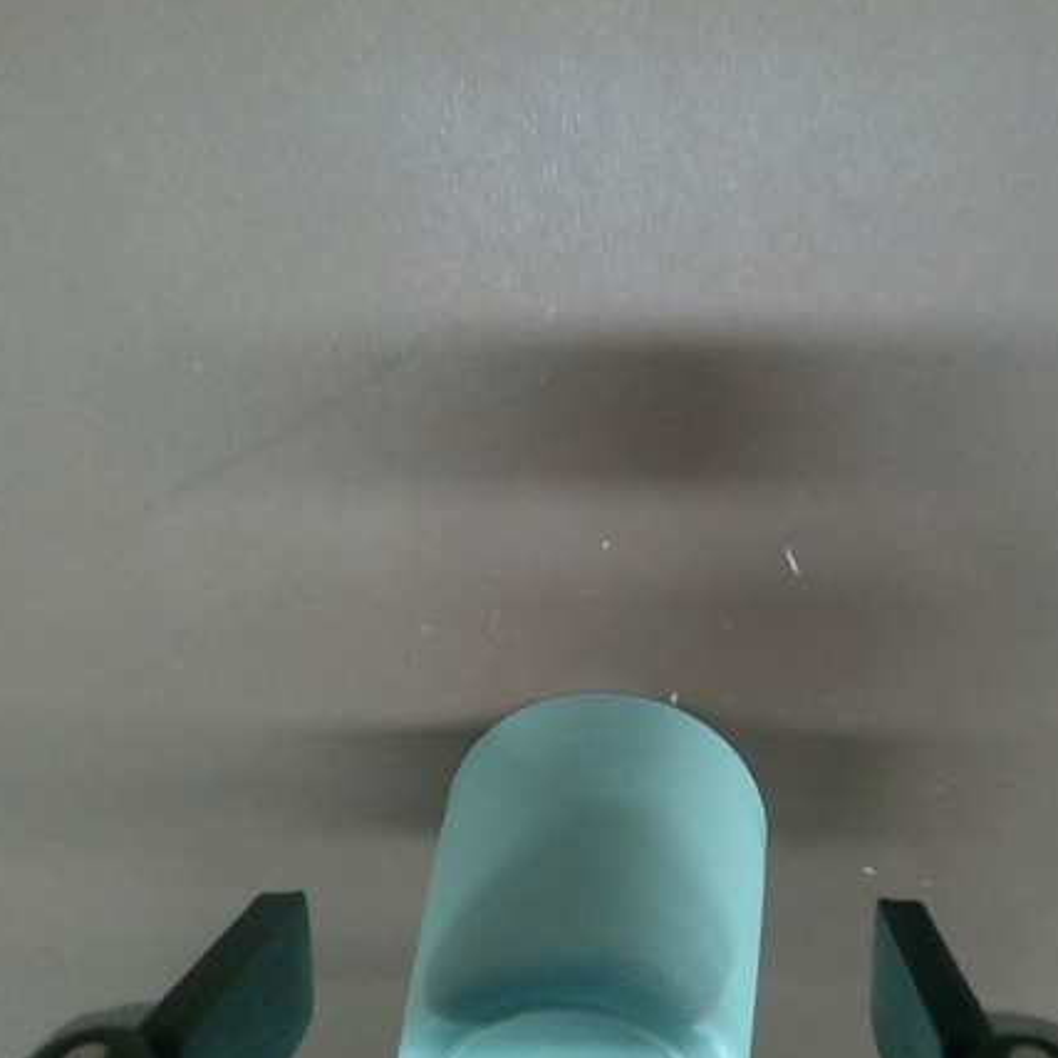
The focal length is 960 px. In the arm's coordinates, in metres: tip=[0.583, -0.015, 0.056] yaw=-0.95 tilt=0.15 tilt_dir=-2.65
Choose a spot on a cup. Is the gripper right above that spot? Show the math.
Cup: pixel (585, 970)
Spot straight below the gripper: (602, 922)
Error right in the image ≈ -0.001 m
Error up in the image ≈ 0.006 m (measured parallel to the ground, though from here the point appears below the landing spot)
Image right, in the arm's axes = (cos(yaw), sin(yaw)) = (cos(-0.95), sin(-0.95)) = (0.582, -0.813)
Image up, in the arm's axes = (-sin(yaw), cos(yaw)) = (0.813, 0.582)
Move = error right × image right + error up × image up = -0.001 × (0.582, -0.813) + 0.006 × (0.813, 0.582) = (0.004, 0.004) m
Target = tip + move = (0.583, -0.015) + (0.004, 0.004) = (0.587, -0.011) m
Length of the move = √(0.004² + 0.004²) = 0.006 m
Lined up (within 0.02 m)? 0.006 < 0.02, so yes
